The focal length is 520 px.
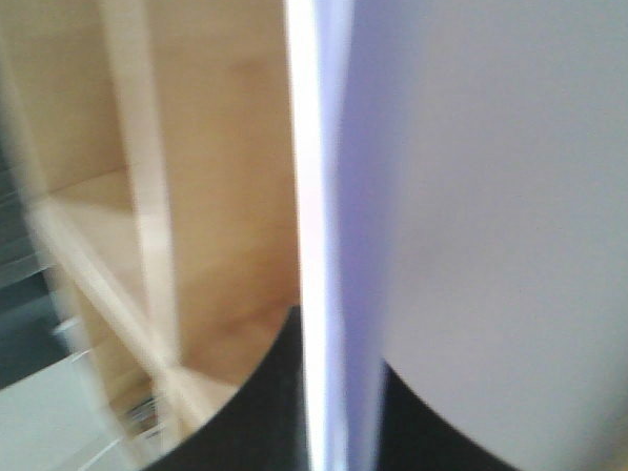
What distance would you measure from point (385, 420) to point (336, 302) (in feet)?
0.338

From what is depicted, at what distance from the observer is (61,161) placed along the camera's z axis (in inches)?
26.52

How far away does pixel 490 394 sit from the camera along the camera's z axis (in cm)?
32.4

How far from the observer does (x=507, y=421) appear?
1.088ft

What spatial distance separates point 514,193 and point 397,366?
109mm

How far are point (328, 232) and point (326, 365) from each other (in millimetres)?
76

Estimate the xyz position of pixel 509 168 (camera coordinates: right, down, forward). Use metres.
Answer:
(0.094, -0.032, 0.250)

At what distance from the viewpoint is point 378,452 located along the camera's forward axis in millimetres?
67

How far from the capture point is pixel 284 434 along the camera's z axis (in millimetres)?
71

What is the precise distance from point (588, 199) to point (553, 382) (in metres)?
0.120

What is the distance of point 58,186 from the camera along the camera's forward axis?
0.688 metres

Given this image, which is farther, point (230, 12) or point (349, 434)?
point (230, 12)

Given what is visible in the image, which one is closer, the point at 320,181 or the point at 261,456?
the point at 261,456

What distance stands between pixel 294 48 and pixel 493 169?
0.128 m

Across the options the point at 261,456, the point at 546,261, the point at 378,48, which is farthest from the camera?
the point at 546,261

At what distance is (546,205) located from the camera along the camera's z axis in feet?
0.836

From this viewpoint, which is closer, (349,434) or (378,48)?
(349,434)

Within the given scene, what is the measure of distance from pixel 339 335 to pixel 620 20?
0.604 feet

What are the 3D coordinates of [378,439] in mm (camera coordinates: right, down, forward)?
(8, 27, 70)

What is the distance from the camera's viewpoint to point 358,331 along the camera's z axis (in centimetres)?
20.9

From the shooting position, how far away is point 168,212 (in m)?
0.384

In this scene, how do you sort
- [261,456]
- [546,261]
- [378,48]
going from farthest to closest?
[546,261]
[378,48]
[261,456]

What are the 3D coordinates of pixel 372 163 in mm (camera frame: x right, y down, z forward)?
(25, -31, 225)
